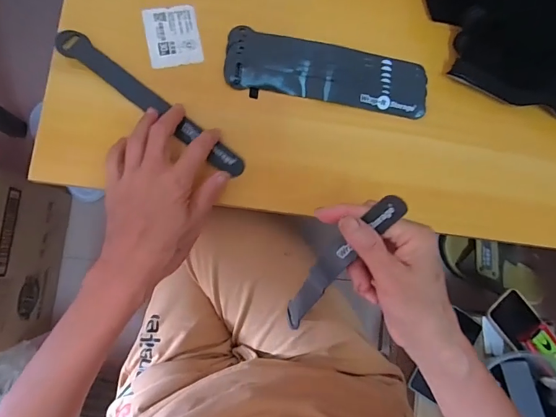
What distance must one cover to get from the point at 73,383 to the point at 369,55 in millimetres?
382

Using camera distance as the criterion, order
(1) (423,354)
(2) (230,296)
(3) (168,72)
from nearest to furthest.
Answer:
(1) (423,354) < (3) (168,72) < (2) (230,296)

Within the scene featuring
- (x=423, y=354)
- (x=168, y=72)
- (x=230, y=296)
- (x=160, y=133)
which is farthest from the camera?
(x=230, y=296)

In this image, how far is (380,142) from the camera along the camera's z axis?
1.312 ft

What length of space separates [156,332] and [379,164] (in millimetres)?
298

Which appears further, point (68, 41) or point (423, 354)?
point (68, 41)

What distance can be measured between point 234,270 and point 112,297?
5.69 inches

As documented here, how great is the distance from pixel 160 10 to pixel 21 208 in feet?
1.42

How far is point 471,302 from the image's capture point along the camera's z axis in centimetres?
87.8

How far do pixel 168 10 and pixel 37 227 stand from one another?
496mm

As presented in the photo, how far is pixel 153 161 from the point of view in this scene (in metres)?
0.32

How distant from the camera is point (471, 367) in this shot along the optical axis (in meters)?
0.28

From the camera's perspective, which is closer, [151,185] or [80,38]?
[151,185]

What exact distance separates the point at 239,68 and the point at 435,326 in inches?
10.92

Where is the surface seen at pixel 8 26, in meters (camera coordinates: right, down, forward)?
(-0.587, -0.397, 0.866)

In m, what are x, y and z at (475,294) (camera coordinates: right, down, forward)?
(0.437, 0.189, 0.876)

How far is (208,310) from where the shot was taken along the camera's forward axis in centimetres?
44.2

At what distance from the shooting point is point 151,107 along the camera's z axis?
1.184 ft

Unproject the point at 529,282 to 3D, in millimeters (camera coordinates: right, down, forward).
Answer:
(569, 167, 896)

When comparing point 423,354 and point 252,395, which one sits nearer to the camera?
point 423,354

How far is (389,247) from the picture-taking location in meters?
0.29

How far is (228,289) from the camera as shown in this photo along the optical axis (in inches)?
16.24

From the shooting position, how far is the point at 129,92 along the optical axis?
0.36 meters
